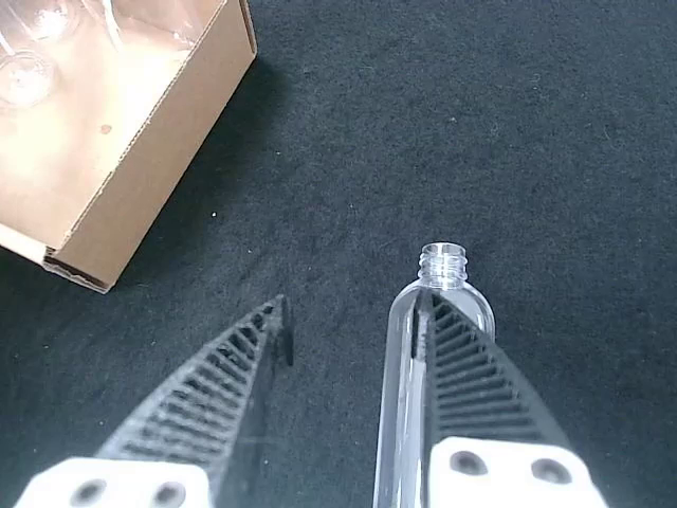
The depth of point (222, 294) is 22.5 cm.
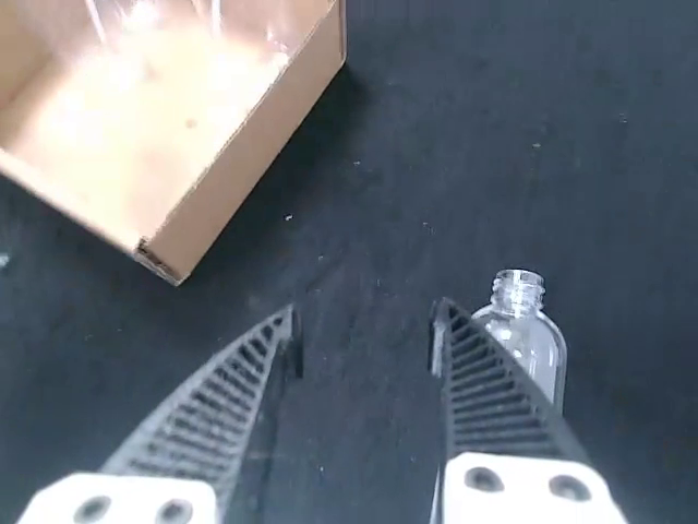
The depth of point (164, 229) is 19.7 cm.
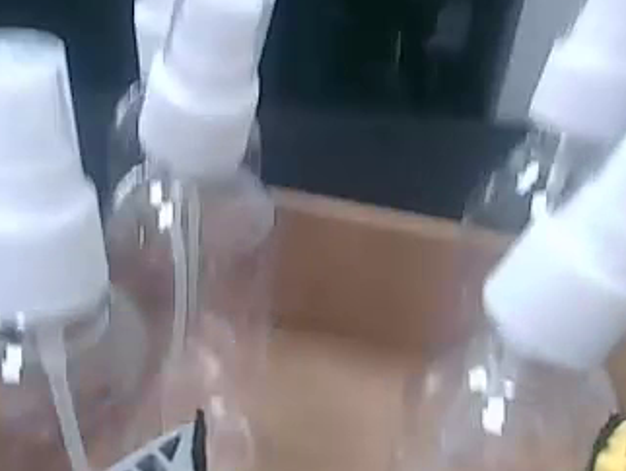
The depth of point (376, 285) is 27.7 cm.
